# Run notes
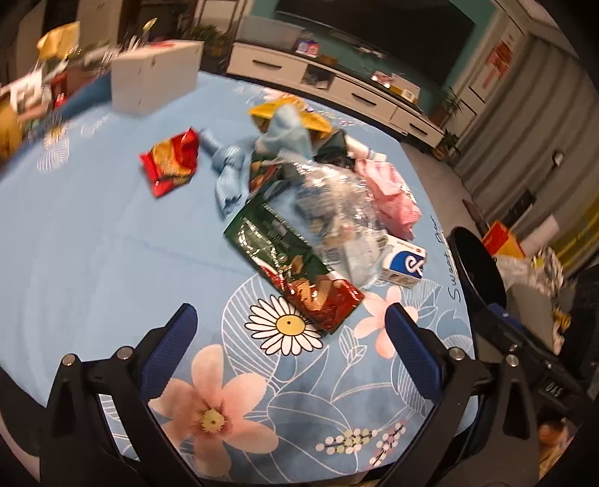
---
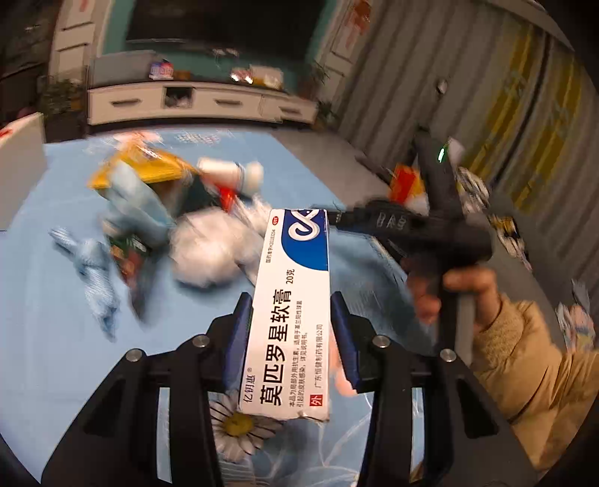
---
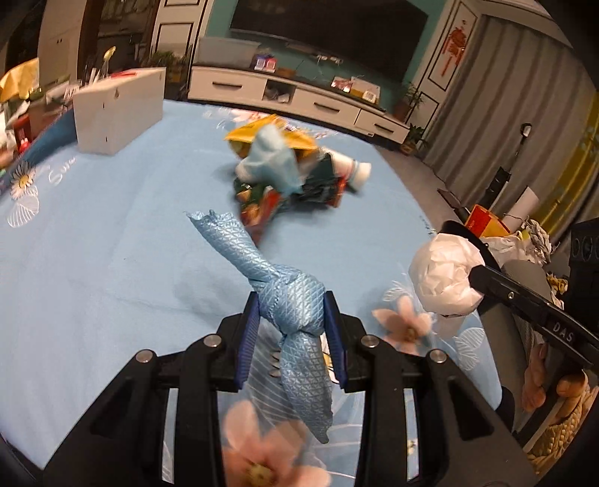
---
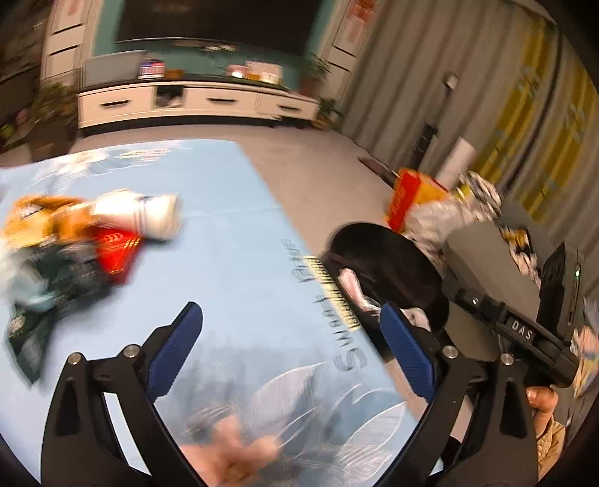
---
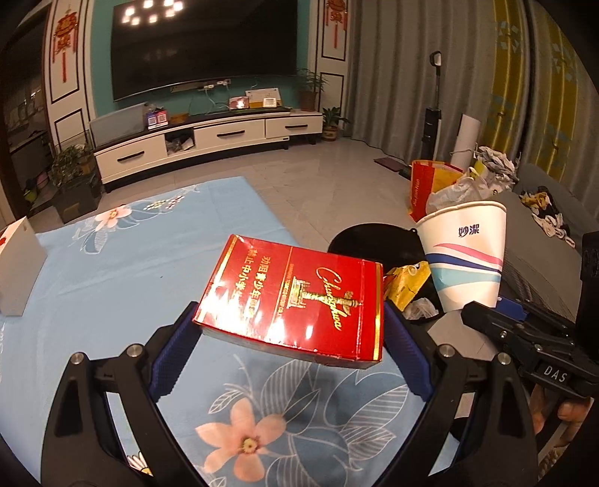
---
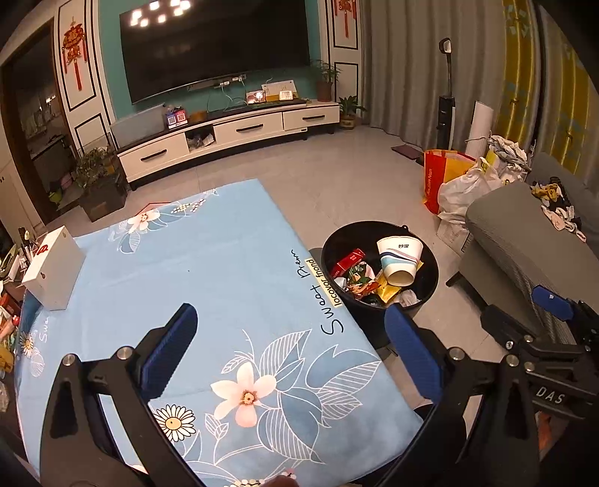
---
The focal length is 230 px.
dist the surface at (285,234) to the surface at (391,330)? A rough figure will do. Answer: ~370 mm.
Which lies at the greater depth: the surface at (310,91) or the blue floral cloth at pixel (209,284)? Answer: The surface at (310,91).
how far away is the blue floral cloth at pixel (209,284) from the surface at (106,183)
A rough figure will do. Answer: ~1670 mm.
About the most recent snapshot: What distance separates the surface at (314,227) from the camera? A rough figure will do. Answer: ~1107 mm.
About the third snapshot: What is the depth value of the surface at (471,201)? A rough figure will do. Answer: ~1741 mm.
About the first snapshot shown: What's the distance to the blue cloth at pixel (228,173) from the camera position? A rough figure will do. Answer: ~252 mm.
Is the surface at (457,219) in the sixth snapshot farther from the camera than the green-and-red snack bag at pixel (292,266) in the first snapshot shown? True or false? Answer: True.
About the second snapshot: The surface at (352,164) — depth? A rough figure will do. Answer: ~1899 mm.
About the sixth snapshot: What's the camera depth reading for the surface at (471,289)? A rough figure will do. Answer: ~751 mm.
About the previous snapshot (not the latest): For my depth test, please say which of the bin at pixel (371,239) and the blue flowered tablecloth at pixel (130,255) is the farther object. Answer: The bin.
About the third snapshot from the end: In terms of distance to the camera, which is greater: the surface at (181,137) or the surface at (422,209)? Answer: The surface at (181,137).
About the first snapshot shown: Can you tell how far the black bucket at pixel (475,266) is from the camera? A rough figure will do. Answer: ~433 mm.
